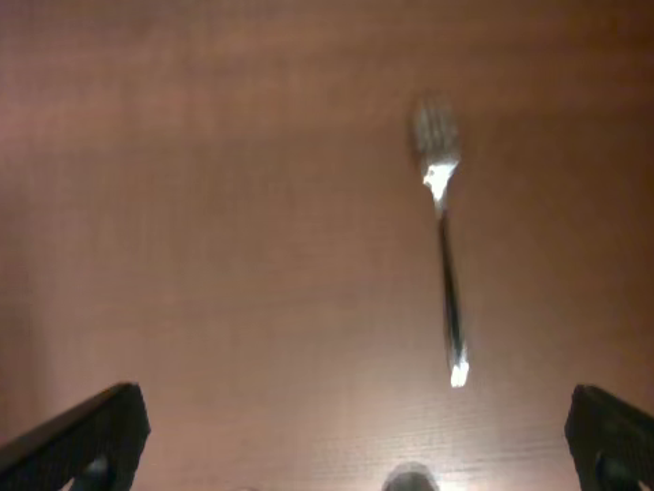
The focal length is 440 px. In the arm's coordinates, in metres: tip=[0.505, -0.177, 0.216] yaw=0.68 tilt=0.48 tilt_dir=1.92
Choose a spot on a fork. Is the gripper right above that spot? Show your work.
Fork: pixel (435, 128)
Going straight down, the gripper lands at: (300, 301)
Offset right in the image: about 0.098 m
Offset up in the image: about 0.128 m
Image right, in the arm's axes = (cos(yaw), sin(yaw)) = (cos(0.68), sin(0.68)) = (0.778, 0.629)
Image up, in the arm's axes = (-sin(yaw), cos(yaw)) = (-0.629, 0.778)
Move = offset right * image right + offset up * image up = 0.098 * (0.778, 0.629) + 0.128 * (-0.629, 0.778) = (-0.004, 0.161) m
Goal = tip + move = (0.505, -0.177) + (-0.004, 0.161) = (0.501, -0.016) m
Distance to move = sqrt((-0.004)^2 + 0.161^2) = 0.161 m
Lined up (within 0.02 m)? 0.161 >= 0.02, so no
